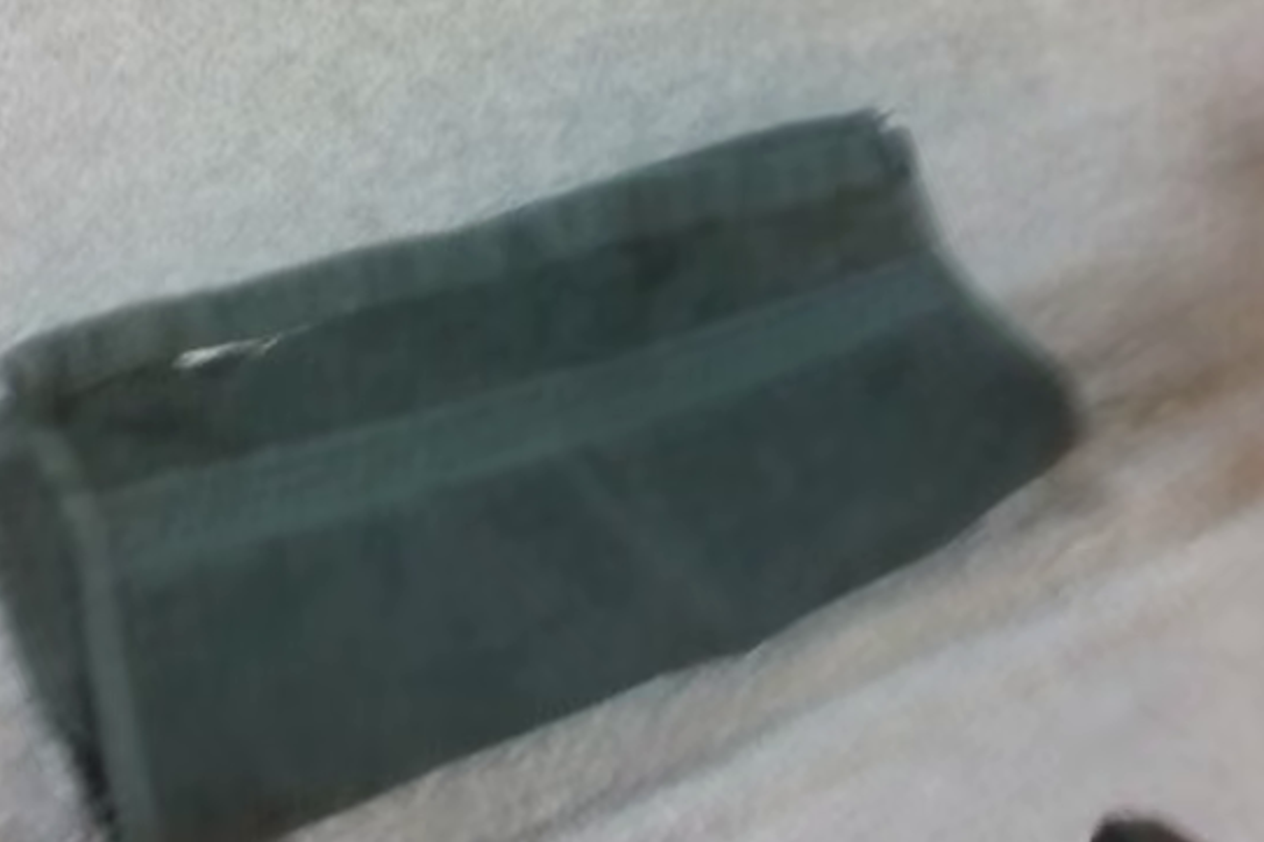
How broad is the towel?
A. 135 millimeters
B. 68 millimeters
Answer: A.
